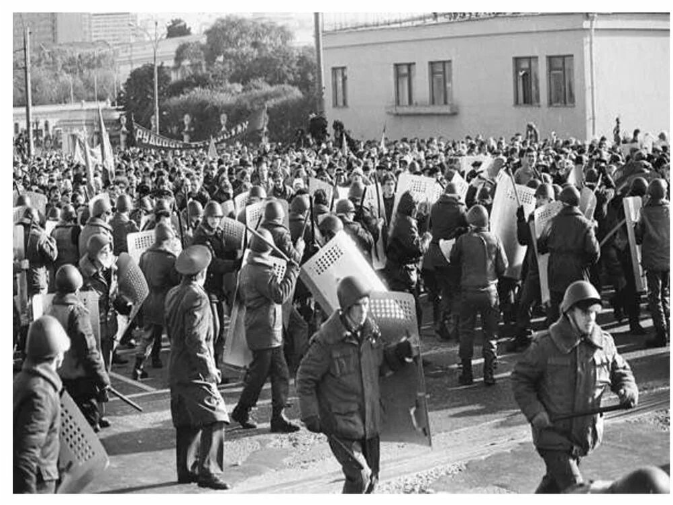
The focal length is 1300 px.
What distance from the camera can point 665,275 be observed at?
13.2m

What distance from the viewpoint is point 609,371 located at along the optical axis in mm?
8068

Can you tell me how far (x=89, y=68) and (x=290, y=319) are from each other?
11840mm

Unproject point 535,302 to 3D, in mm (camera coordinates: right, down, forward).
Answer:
(2126, 535, 13879)

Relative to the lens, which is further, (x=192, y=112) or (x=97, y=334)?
(x=192, y=112)

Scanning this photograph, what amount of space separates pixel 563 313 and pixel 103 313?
17.5 ft

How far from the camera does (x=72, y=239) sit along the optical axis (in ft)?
45.6

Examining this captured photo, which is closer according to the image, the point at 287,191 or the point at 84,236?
the point at 84,236

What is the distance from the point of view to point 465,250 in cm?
1215

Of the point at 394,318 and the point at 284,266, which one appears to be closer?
the point at 394,318

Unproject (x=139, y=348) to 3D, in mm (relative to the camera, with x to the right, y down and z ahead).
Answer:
(-1973, 966, 13020)

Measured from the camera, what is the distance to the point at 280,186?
18.0 metres

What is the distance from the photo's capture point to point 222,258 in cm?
1309

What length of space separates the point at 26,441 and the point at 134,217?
8640mm

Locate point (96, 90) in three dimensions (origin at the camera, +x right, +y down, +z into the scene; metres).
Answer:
(-4.35, -2.92, 23.51)

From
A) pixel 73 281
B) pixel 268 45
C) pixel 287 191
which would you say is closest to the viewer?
pixel 73 281

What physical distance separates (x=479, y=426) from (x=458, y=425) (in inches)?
7.0

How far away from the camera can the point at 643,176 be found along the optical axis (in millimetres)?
15735

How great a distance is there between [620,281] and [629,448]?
4.40 m

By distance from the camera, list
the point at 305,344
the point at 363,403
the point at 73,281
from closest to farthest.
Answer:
the point at 363,403 < the point at 73,281 < the point at 305,344

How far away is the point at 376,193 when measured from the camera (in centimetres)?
1608

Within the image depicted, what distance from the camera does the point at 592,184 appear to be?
1593cm

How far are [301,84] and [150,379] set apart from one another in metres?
26.0
